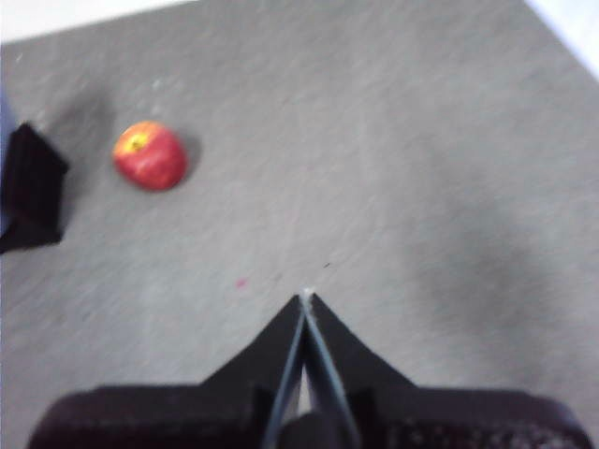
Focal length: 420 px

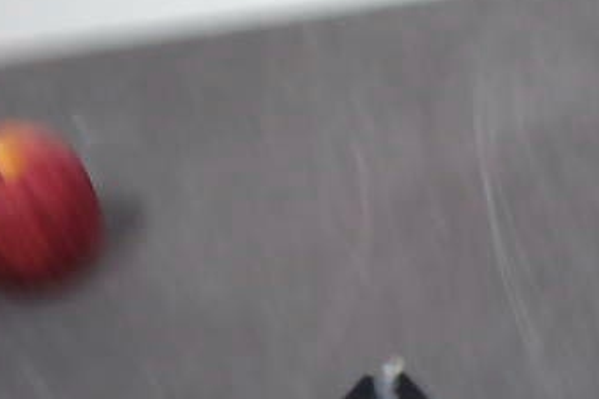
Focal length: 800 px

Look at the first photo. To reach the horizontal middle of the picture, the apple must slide right.
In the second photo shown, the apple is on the left.
